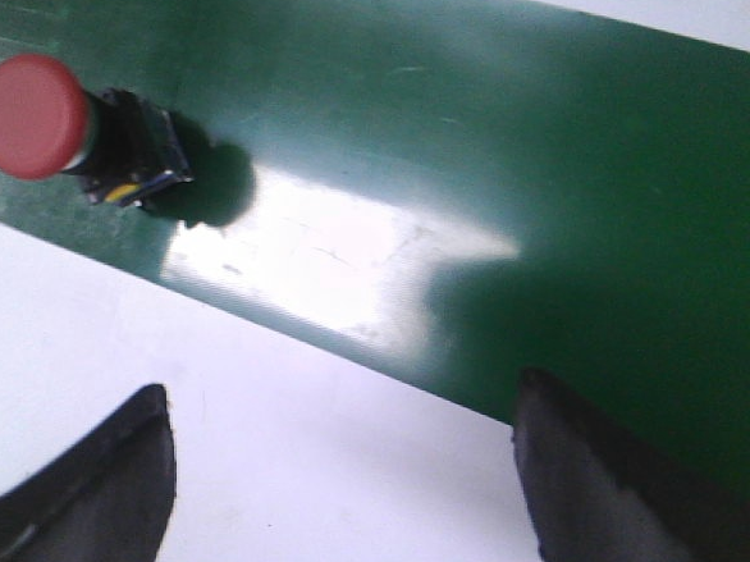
<question>Lateral shift needed to align the end effector with the red button (inches)?</question>
<answer>left by 3.4 inches</answer>
<question>Estimate the vertical offset, in the gripper's frame, from the end-effector axis to the red button. Measure in inches.</question>
<answer>up by 1.8 inches</answer>
<question>What forward distance along the gripper's pointing direction separates the fingertips from the red button (inches)?</question>
<answer>around 3.0 inches</answer>
